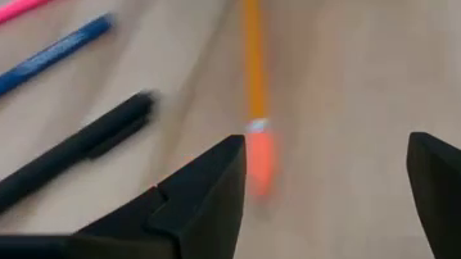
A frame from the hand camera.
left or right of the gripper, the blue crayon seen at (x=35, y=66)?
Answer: left
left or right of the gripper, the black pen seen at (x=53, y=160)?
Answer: left
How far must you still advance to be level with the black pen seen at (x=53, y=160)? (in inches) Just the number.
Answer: 1.9
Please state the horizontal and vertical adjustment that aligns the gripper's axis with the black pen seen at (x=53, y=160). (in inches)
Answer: left: 4.1; down: 1.3
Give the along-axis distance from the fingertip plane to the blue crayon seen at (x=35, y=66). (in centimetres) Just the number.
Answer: 9.9
